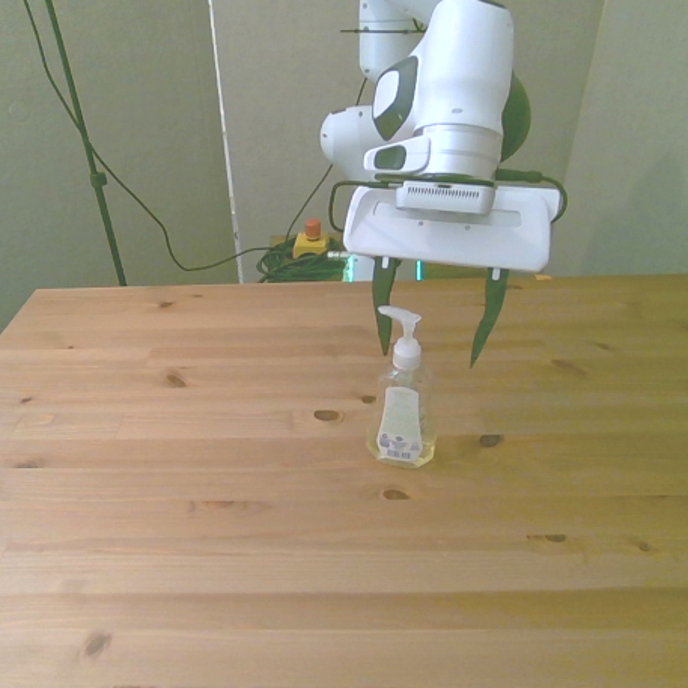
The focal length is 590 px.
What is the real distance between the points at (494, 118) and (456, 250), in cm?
12.6
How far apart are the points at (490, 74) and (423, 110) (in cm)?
6.6
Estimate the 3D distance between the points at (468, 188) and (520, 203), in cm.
4.9
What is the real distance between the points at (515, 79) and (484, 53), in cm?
15.5
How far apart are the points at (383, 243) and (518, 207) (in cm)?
13.1
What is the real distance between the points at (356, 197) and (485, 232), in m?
0.131
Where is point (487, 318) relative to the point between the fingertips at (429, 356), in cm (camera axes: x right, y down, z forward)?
4.9, -3.8, -2.8
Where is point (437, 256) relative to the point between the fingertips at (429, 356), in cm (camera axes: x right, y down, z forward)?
0.2, -9.9, -2.3
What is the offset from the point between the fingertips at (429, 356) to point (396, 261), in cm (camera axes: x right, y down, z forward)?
-3.5, -9.6, -0.6
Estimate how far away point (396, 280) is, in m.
0.597
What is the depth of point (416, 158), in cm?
56.1
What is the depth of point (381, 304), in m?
0.603
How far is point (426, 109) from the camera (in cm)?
56.7
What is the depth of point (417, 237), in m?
0.582
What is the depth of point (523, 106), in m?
0.644
